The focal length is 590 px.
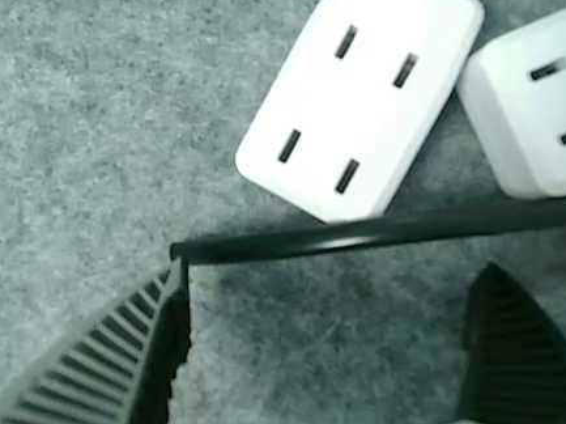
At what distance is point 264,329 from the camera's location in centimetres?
13.3

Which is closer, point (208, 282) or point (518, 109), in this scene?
point (518, 109)

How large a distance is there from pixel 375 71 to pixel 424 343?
2.31 inches

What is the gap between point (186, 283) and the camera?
114mm

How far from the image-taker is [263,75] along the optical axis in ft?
0.425

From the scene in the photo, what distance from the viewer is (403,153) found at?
0.108m

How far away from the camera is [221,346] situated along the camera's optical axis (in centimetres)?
13.4

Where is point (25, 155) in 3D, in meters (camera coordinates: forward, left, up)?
(0.137, 0.061, 0.014)

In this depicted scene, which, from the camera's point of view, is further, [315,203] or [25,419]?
[315,203]

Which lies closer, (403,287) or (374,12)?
(374,12)

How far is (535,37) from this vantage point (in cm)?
10.2

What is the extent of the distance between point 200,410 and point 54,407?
5.5 centimetres

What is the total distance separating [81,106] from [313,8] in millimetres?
58

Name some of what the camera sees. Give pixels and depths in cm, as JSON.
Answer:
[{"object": "white outlet", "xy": [362, 102], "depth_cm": 10.8}]

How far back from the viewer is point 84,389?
0.088m

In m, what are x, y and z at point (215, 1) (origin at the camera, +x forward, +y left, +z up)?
(0.130, 0.015, 0.047)

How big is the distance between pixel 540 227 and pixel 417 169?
2.9 cm

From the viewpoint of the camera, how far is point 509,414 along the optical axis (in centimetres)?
8.5
